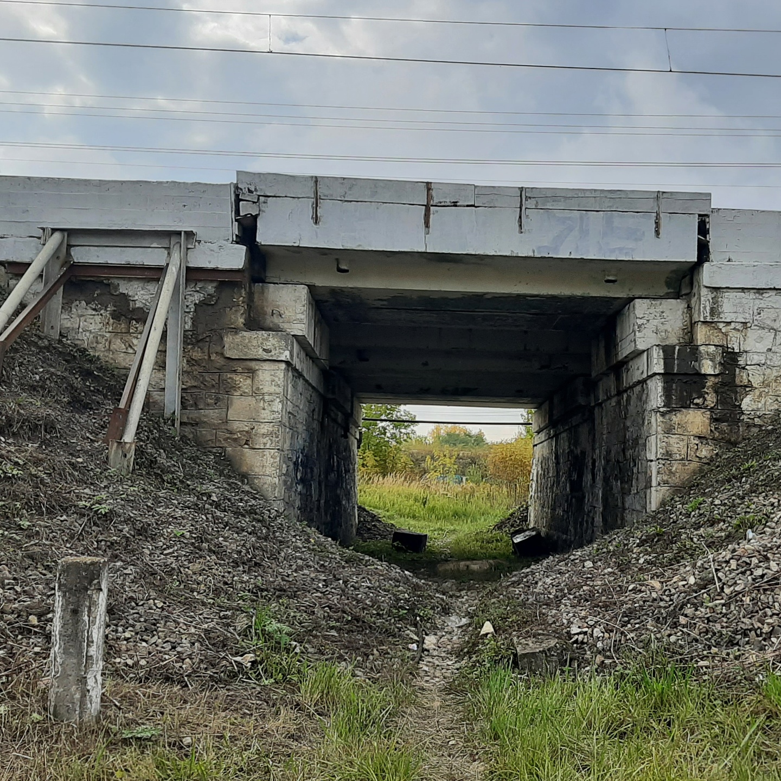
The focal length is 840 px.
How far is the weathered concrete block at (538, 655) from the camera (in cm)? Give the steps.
Edge pixels: (516, 654), (569, 654)
True size ~ 33.3 cm
Size in pixels = 569 - 516 = 53 px
Depth = focal length * true size / size in pixels = 840 * 33.3 / 53 = 527.8 cm
